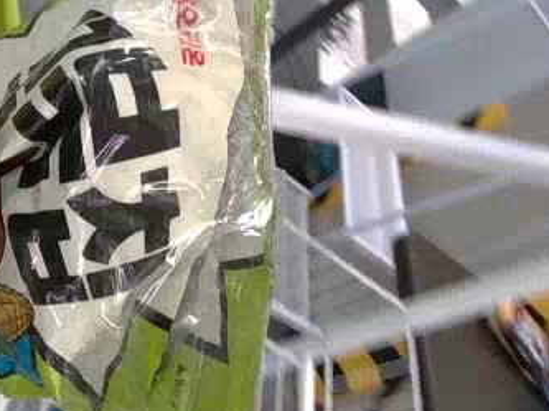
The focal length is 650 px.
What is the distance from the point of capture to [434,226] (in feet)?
5.979

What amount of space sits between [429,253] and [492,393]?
10.28 inches

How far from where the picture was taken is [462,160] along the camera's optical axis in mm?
363

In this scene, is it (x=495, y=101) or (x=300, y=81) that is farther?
(x=300, y=81)

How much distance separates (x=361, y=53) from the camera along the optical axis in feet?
11.427

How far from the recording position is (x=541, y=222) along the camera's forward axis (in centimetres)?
160.9

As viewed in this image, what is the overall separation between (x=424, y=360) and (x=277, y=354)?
25.04 inches

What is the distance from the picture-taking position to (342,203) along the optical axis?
2.216 metres

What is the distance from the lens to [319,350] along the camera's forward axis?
1.785 feet

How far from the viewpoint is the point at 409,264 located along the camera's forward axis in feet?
3.980

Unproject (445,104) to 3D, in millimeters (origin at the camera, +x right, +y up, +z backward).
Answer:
(527, 318, -2097)

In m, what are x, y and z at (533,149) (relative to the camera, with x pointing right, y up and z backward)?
(0.137, 0.031, -0.370)

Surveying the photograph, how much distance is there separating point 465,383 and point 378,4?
10.786ft

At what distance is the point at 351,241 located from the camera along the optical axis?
1.642 m

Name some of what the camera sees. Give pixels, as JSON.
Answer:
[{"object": "green-and-white film bag", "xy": [127, 174]}]

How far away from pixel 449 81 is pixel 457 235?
1.938 feet
